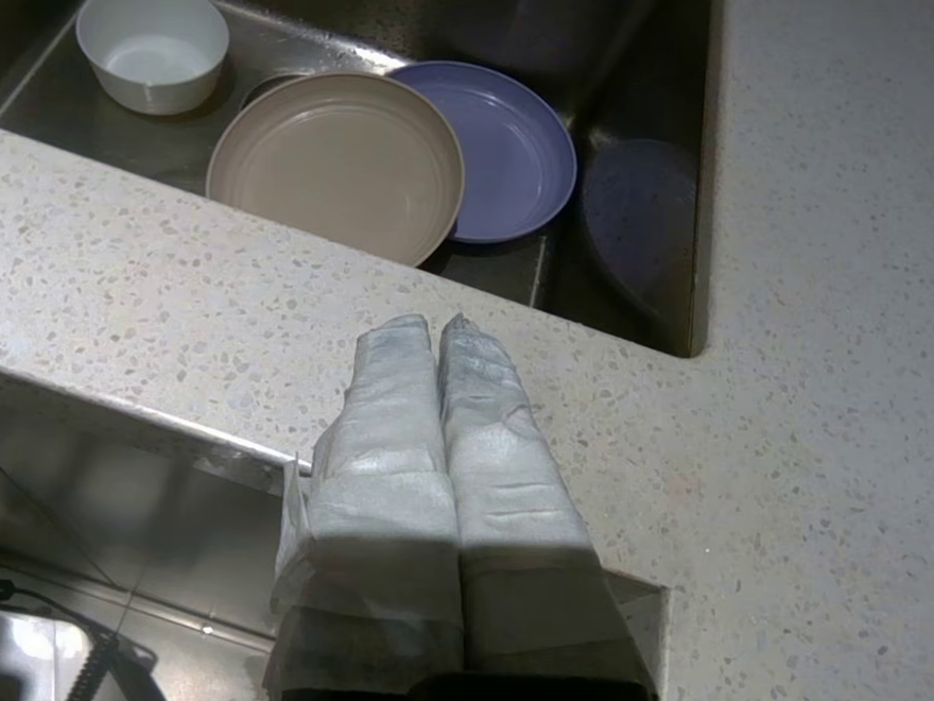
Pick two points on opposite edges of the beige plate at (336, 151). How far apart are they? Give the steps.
Actual size ≈ 19.8 cm
Endpoints: (236, 117), (461, 194)
Size in pixels = √((461 - 236)² + (194 - 117)²) = 238 px
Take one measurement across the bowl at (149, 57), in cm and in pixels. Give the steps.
Actual size ≈ 11.4 cm
Endpoints: (87, 57), (223, 57)
Size in pixels = 223 - 87 = 136 px
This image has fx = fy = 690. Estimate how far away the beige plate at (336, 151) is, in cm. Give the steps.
Depth = focal length · actual size / size in pixels = 690 · 19.8 / 238 = 57.4 cm
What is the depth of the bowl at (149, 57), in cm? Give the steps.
Depth = focal length · actual size / size in pixels = 690 · 11.4 / 136 = 57.8 cm
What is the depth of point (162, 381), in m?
0.254
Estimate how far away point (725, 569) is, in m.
0.265
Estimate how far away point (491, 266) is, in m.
0.581
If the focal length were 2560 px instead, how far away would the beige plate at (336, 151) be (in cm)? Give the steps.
Depth = focal length · actual size / size in pixels = 2560 · 19.8 / 238 = 213.0 cm
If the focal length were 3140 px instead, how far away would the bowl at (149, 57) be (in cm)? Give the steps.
Depth = focal length · actual size / size in pixels = 3140 · 11.4 / 136 = 263.2 cm
